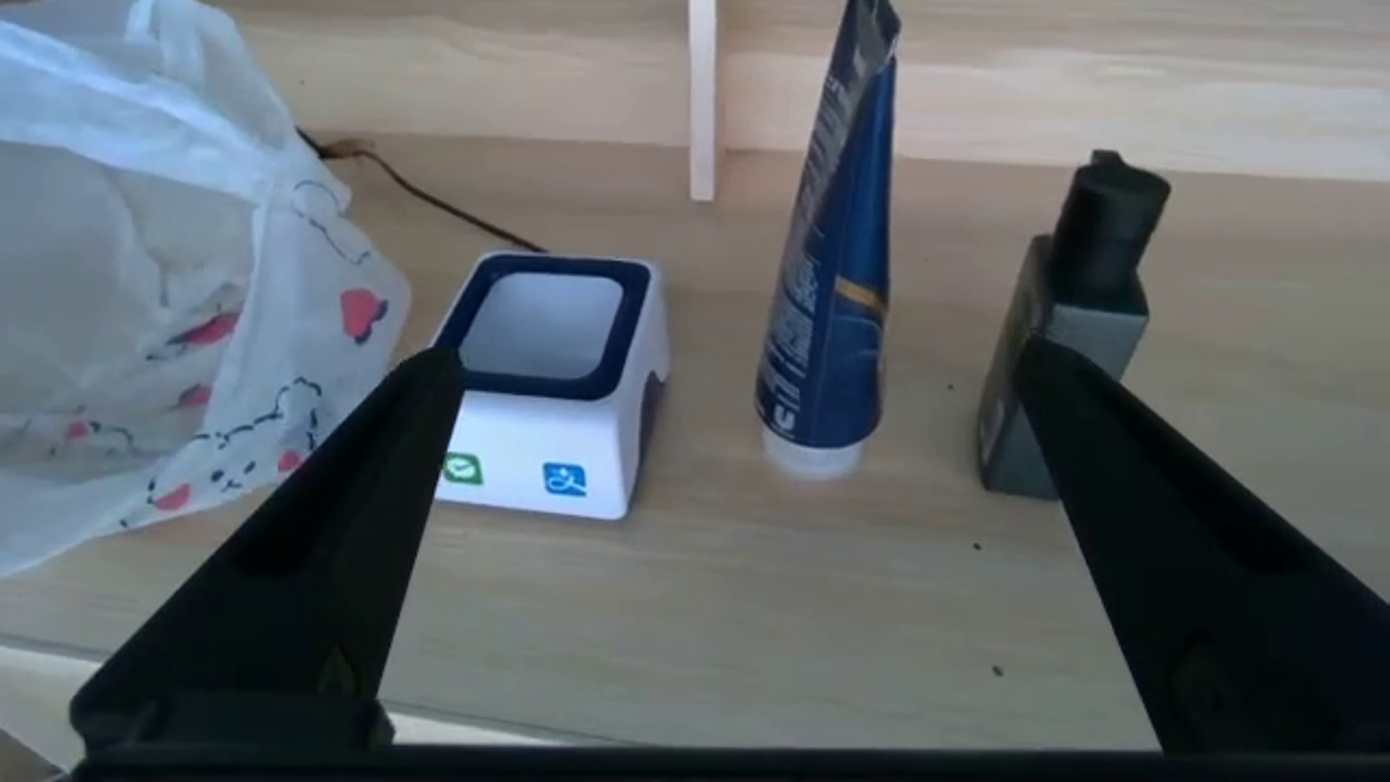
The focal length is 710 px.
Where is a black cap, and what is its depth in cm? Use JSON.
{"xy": [1113, 209], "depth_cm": 23.9}
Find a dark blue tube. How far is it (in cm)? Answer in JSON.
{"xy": [822, 350], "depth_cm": 25.6}
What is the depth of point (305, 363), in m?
0.320
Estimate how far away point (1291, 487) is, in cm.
30.9
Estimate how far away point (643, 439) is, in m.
0.319
